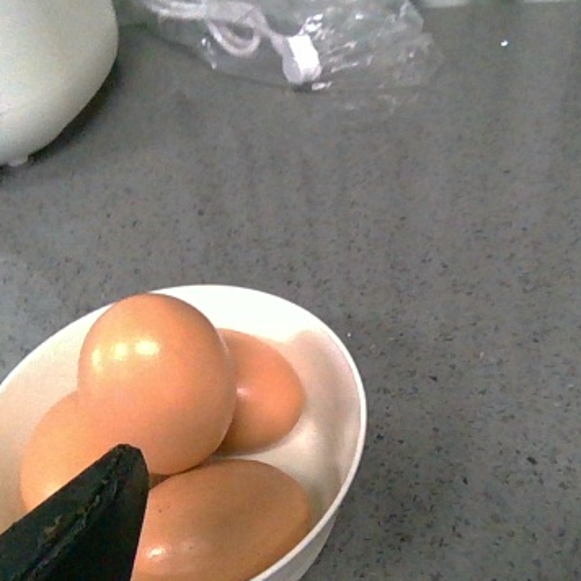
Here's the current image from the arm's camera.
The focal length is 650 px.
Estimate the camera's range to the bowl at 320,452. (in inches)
Approximately 8.6 inches.
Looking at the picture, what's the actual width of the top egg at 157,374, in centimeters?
About 4.8 centimeters, judging by the image.
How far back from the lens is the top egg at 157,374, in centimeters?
About 16.6 centimeters.
